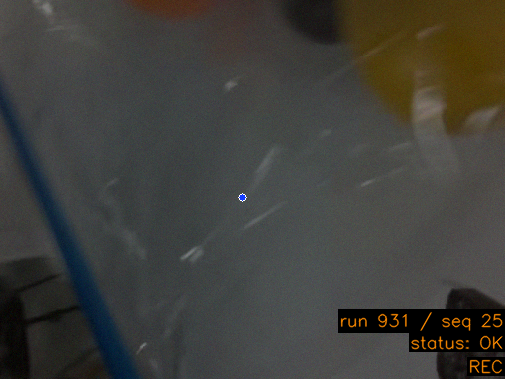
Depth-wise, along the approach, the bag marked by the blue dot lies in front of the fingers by 8.4 in.
